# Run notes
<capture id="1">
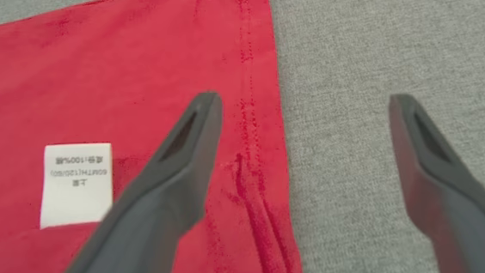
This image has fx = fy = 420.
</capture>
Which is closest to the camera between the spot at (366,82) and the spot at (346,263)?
spot at (346,263)

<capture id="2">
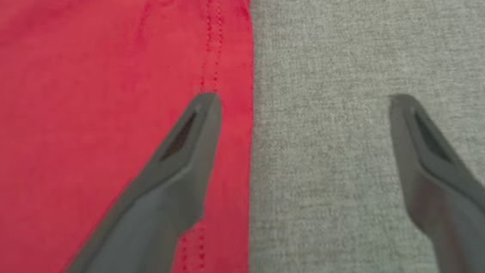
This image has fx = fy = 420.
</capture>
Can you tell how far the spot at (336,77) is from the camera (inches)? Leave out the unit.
5.6

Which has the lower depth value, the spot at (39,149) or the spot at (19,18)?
spot at (39,149)

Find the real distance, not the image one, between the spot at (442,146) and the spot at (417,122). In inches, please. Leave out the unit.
0.4

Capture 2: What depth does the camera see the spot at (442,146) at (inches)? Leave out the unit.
3.3

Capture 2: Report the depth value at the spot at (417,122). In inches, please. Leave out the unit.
3.6

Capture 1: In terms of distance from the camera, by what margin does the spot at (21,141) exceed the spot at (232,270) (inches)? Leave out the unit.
2.3

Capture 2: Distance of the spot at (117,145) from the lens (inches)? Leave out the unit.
5.5

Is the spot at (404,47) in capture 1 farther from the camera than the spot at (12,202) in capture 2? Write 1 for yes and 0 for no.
1

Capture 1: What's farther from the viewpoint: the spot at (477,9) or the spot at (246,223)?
spot at (477,9)

